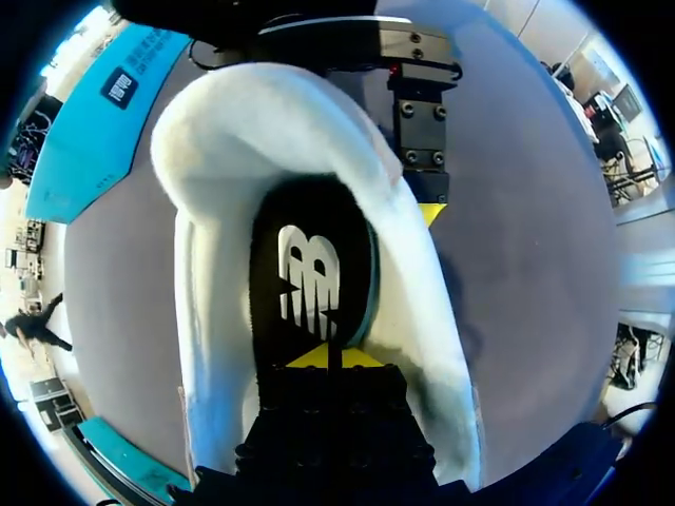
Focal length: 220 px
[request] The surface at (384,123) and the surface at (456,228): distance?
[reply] 9.3 cm
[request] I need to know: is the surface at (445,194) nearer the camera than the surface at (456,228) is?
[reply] yes
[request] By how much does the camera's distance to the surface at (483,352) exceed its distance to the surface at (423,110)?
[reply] 5.6 cm
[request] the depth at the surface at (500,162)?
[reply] 13.3 cm
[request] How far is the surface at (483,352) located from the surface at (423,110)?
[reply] 15.7 cm
